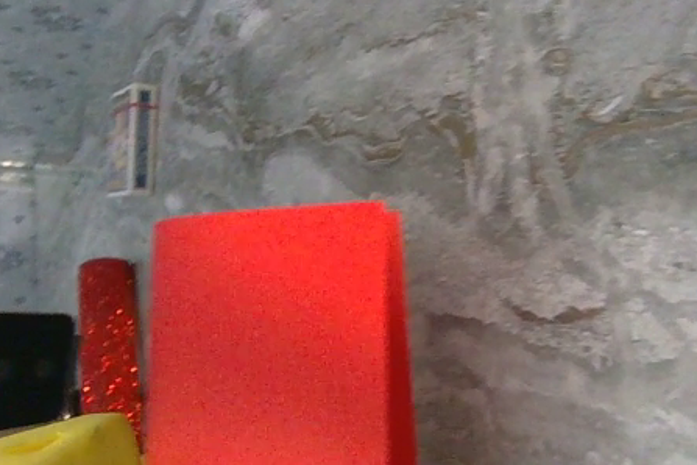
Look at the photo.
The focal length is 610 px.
**Question:** How far should you strafe to line up with the sheet @ (279,381)?
Options: 1.8 inches left | 1.8 inches right
**Answer:** 1.8 inches left

**Question:** Would the sheet @ (279,381) remain out ahead of the end effector after it moves 4 inches forward?
Options: No | Yes
**Answer:** No

